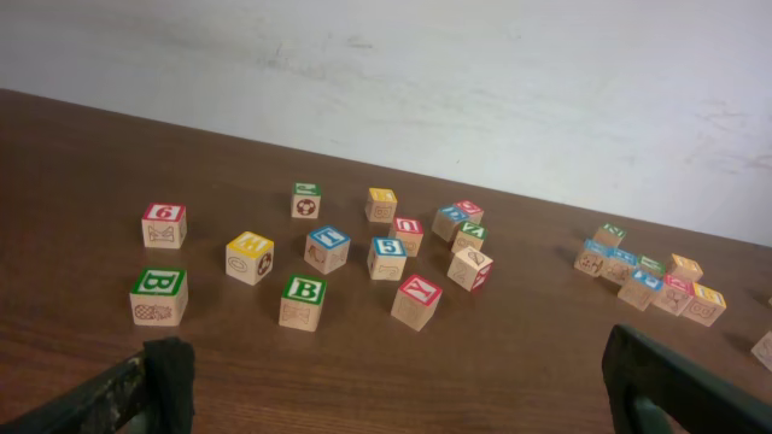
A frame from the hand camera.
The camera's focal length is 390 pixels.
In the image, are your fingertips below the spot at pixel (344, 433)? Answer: No.
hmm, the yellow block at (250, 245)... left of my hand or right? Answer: Left.
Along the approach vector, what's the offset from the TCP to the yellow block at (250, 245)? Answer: ~225 millimetres.
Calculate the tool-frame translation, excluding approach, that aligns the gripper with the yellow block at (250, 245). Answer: Left 119 millimetres, down 99 millimetres.
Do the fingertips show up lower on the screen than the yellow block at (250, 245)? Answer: Yes.
